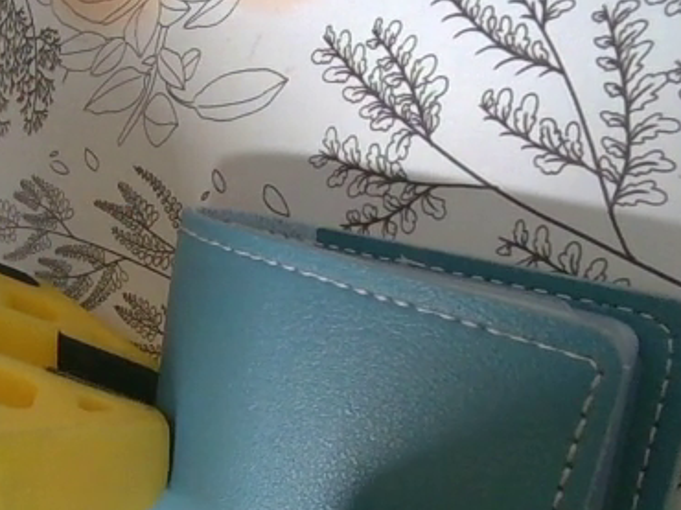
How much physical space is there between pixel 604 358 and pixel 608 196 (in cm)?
2.5

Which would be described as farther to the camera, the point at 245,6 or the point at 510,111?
the point at 245,6

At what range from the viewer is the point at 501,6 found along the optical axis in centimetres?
10.4

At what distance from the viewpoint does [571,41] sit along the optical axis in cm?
9.9

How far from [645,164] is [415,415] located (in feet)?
0.143

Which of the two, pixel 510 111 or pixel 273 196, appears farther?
pixel 273 196

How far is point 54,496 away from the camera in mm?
94

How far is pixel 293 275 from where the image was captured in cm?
10.2

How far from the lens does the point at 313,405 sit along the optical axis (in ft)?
0.328

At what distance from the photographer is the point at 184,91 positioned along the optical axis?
0.134 m

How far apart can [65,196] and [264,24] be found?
0.060 m

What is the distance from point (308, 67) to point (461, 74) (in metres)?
0.027

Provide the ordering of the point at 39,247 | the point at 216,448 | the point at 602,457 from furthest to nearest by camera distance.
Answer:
the point at 39,247
the point at 216,448
the point at 602,457

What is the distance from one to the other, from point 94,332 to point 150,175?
3.2 centimetres

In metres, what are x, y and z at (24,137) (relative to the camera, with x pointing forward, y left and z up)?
(0.158, 0.071, 0.026)

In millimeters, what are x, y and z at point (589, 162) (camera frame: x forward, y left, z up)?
(99, -33, 12)

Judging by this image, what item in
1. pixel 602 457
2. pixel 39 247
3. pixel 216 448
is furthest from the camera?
pixel 39 247

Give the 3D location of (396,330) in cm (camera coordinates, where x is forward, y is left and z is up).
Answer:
(9.4, -0.7, -1.0)

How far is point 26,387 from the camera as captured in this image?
10.0 centimetres

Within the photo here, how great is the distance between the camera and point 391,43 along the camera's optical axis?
0.370 ft

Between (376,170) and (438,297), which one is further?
(376,170)

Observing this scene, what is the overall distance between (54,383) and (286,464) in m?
0.037

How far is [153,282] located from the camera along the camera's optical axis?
5.48 inches
